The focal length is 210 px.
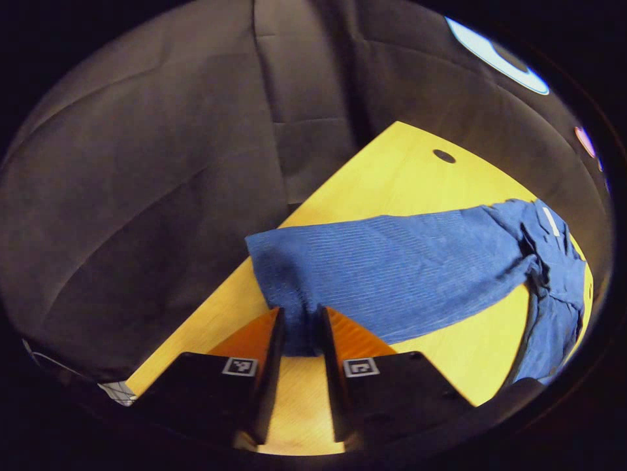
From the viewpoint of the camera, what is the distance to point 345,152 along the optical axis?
60.3cm

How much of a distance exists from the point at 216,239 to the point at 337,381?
47.8cm

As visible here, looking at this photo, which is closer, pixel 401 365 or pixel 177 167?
pixel 401 365

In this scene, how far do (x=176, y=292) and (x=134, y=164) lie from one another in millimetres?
354

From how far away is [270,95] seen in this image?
0.399 m

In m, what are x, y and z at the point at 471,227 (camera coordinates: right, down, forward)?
(0.208, -0.014, 0.218)

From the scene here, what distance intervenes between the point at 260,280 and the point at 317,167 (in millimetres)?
530

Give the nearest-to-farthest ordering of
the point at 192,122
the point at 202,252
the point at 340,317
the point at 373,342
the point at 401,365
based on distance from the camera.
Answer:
the point at 401,365 < the point at 373,342 < the point at 340,317 < the point at 192,122 < the point at 202,252

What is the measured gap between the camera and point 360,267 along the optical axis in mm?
182

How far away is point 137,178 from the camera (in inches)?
11.05

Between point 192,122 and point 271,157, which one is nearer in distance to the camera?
point 192,122

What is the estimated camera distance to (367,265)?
183 mm

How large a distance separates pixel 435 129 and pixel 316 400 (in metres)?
0.604

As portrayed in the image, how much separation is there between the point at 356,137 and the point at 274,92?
0.282 meters

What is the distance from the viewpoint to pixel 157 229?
34.9 cm

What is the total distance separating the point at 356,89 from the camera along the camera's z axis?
416 millimetres

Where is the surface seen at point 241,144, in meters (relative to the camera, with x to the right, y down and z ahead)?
(-0.164, -0.244, 0.426)

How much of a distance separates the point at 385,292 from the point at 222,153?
44.1 centimetres

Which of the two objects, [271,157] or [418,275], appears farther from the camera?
[271,157]

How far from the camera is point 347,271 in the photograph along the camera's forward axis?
17.9 cm

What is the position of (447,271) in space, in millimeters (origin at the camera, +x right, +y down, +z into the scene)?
(137, 40, 179)

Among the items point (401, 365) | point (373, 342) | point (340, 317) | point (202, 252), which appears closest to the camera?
point (401, 365)

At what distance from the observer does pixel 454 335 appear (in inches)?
5.54
